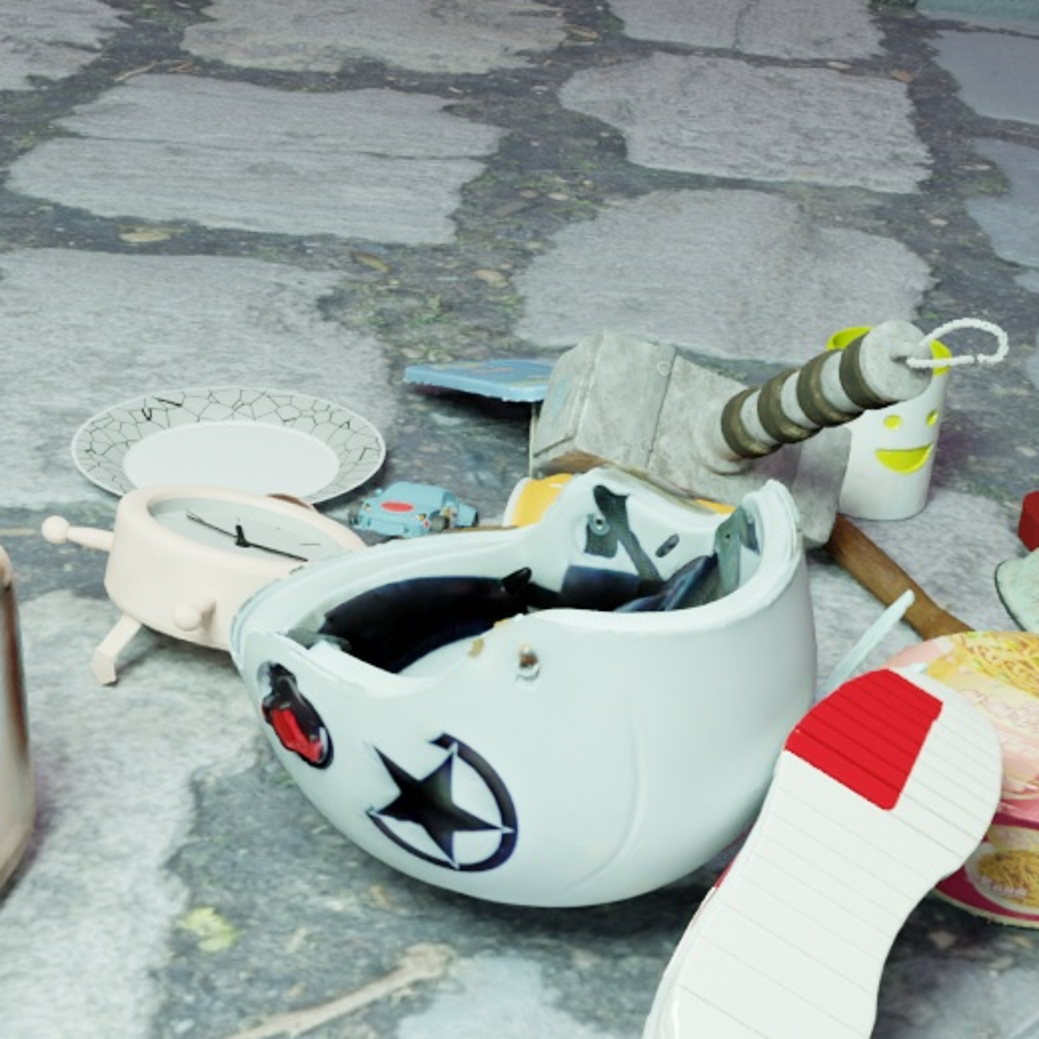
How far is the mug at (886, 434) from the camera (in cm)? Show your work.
Edge pixels: (867, 326), (878, 521)
True size ≈ 13.0 cm
Size in pixels = √((878 − 867)² + (521 − 326)²) = 195 px
Focal length ≈ 1830 px
Distance = focal length × true size / size in pixels = 1830 × 13.0 / 195 = 122.0 cm
